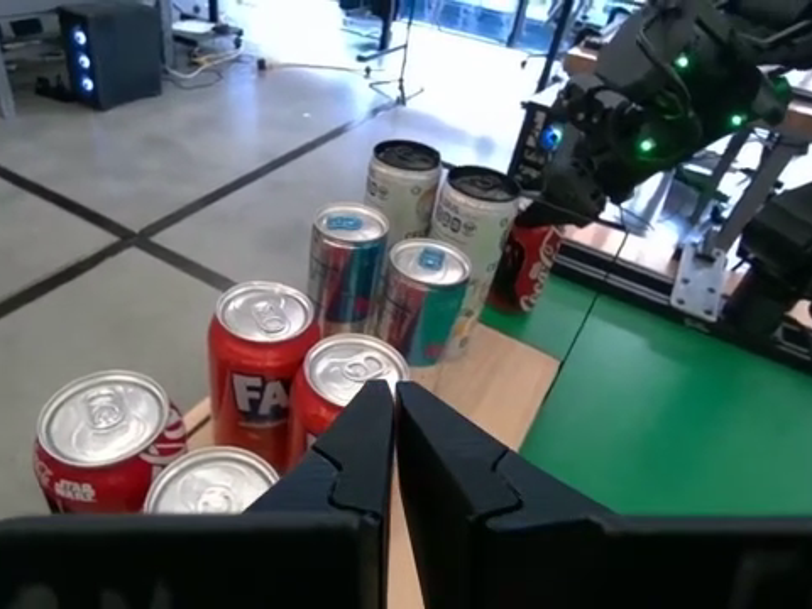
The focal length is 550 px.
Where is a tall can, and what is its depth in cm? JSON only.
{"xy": [109, 425], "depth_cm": 23.2}
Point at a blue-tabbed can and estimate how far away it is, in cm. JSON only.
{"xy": [349, 234], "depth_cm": 36.9}
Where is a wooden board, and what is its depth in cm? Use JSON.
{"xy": [496, 383], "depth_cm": 46.5}
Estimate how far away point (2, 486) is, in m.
1.168
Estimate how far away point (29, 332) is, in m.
1.537
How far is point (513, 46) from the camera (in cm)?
419.4
